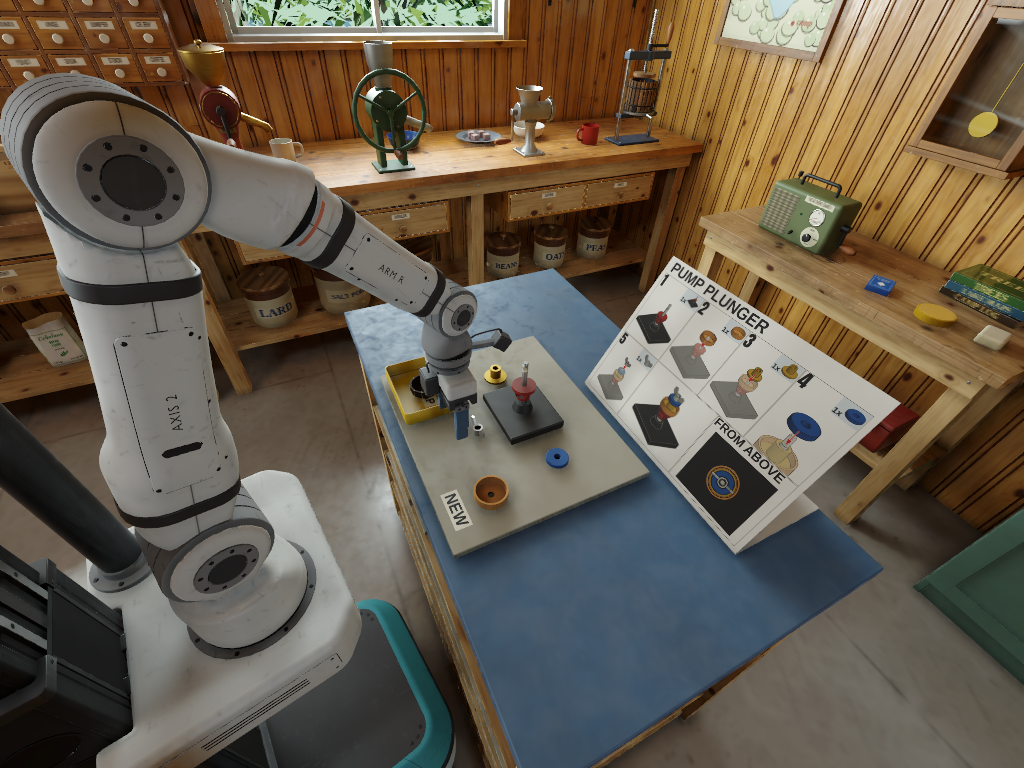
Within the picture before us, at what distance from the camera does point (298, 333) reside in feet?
6.922

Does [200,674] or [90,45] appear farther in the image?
[90,45]

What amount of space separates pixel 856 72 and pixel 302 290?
2552mm

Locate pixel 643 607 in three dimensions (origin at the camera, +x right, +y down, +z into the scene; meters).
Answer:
(0.181, 0.308, 0.630)

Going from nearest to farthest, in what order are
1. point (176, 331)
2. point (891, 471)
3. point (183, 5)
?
point (176, 331) < point (891, 471) < point (183, 5)

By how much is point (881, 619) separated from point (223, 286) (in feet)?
9.797

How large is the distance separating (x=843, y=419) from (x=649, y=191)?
2096 millimetres

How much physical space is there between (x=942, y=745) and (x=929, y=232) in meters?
1.594

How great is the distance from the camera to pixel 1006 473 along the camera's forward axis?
1.609 m

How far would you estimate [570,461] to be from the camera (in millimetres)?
798

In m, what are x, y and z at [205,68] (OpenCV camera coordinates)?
(-0.944, -0.972, 1.407)

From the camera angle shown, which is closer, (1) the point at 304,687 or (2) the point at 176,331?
(2) the point at 176,331

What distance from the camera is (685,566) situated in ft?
2.219

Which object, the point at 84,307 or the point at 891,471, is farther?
the point at 891,471

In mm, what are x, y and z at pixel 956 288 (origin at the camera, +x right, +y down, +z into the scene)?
(1393, -299, 1432)

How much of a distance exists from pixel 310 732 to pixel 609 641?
0.799m

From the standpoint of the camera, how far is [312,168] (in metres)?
1.833

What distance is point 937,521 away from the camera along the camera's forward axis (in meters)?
1.752

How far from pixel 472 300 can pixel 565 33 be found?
2.363 meters

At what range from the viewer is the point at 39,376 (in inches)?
72.19

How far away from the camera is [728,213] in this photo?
1.916m

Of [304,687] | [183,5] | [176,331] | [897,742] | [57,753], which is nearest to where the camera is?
[176,331]

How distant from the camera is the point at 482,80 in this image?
225.5 centimetres
